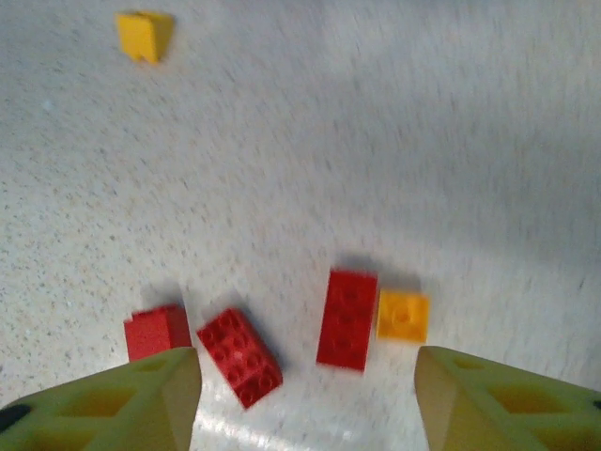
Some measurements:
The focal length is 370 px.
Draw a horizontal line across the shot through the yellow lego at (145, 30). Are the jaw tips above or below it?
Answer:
below
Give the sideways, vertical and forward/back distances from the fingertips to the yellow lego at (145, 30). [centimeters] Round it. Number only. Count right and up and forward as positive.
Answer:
[-13, +9, +26]
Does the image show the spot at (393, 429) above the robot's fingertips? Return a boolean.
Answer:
false
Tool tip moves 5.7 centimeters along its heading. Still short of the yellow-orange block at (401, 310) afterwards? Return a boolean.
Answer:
true
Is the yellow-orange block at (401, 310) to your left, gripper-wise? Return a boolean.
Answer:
false
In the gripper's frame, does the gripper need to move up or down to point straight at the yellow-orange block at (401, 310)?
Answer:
down
